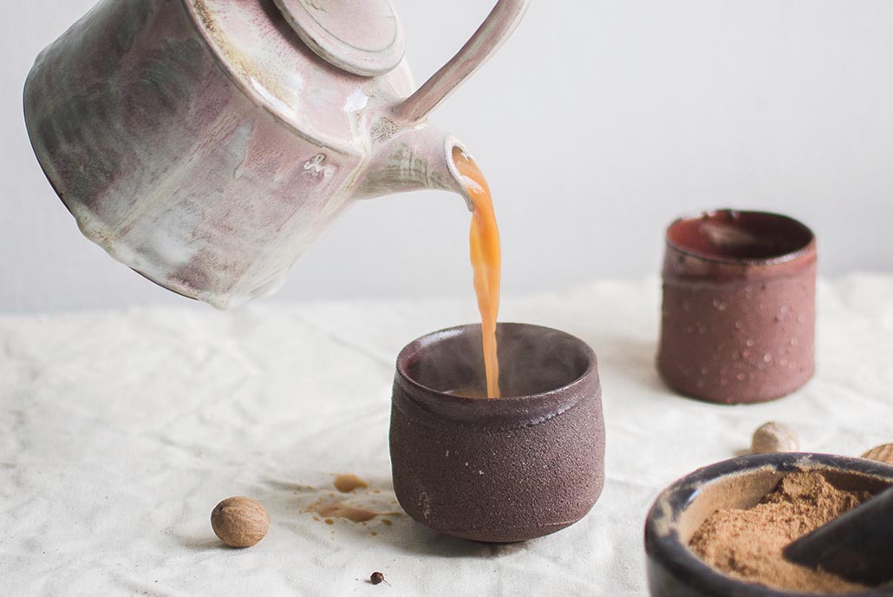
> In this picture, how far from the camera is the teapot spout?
65.3 centimeters.
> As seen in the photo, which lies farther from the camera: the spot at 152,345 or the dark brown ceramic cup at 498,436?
The spot at 152,345.
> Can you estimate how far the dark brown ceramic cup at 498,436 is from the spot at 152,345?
30.6 centimeters.
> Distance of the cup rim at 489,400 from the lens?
65.7 centimeters.
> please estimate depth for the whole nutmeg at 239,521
69.0 centimeters.
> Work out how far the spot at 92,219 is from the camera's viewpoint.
63.4 centimeters.
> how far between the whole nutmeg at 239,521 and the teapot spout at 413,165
16.6 centimeters.
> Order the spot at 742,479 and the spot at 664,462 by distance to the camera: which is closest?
The spot at 742,479.
